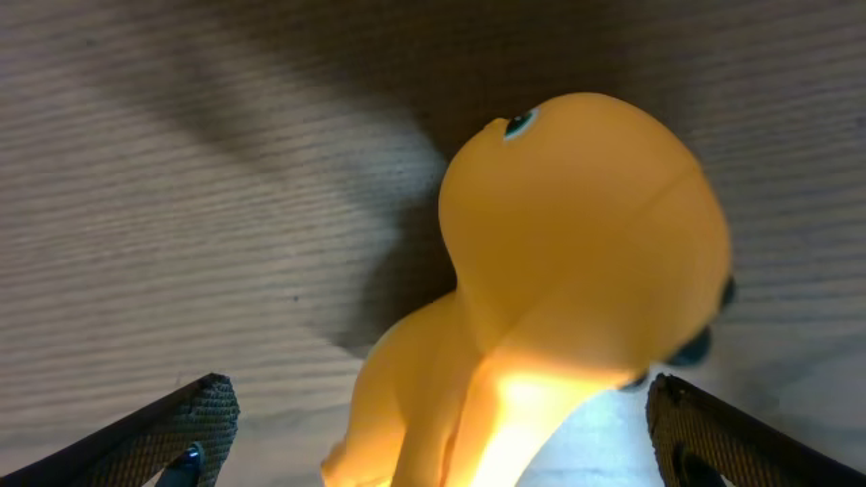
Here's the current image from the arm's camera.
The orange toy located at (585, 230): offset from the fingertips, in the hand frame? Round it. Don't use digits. Right by three centimetres / up by four centimetres / forward by zero centimetres.
